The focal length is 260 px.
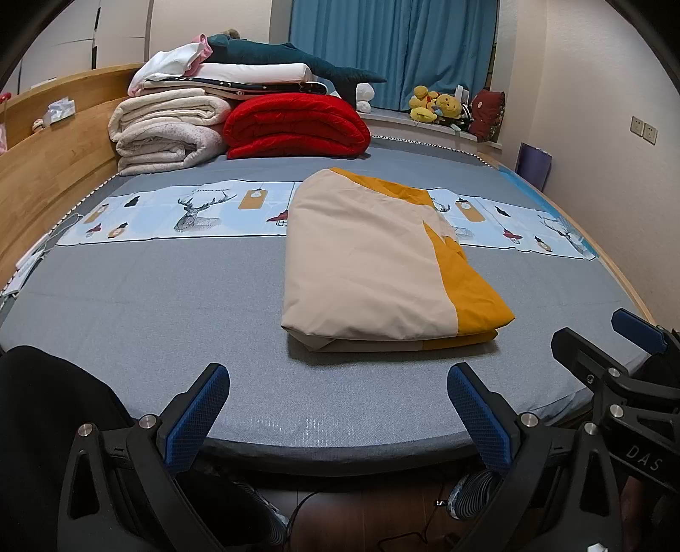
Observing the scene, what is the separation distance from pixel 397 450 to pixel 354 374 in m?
0.104

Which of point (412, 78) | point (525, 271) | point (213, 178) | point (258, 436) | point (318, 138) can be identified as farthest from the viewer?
point (412, 78)

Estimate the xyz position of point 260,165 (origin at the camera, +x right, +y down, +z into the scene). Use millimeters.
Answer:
(-275, -431, 821)

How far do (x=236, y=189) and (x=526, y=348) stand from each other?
2.551 feet

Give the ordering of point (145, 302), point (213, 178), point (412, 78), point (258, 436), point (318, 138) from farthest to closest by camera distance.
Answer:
point (412, 78)
point (318, 138)
point (213, 178)
point (145, 302)
point (258, 436)

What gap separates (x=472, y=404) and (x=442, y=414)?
0.213 meters

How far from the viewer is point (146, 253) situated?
1.429ft

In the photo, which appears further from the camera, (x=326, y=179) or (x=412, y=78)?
(x=412, y=78)

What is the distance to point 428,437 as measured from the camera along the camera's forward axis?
0.240 metres

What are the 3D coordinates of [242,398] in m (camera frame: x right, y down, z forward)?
(-0.108, 0.124, 0.261)

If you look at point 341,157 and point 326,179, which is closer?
point 326,179

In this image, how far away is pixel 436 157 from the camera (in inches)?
44.45

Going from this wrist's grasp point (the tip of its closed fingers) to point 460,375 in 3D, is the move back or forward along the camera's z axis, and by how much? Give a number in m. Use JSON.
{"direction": "back", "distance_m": 0.032}

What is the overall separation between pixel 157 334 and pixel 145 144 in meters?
0.973

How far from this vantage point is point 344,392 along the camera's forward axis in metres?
0.278

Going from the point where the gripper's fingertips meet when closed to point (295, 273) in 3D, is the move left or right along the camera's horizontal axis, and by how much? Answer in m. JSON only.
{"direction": "left", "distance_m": 0.053}

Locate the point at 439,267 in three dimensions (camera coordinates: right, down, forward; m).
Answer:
(0.142, -0.029, 0.347)

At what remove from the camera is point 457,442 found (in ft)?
0.790

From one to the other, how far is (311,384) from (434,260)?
0.781ft

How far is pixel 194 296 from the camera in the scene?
0.367m

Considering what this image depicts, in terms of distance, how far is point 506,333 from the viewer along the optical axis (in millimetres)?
352

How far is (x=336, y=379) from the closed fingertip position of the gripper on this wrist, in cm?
17.5

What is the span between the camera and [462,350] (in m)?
0.328

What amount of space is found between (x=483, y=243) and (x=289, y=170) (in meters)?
0.629

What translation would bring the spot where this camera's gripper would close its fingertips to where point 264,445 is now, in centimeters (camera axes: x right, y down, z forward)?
(-7.6, 12.8, 9.5)

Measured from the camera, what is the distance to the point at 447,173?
36.96 inches
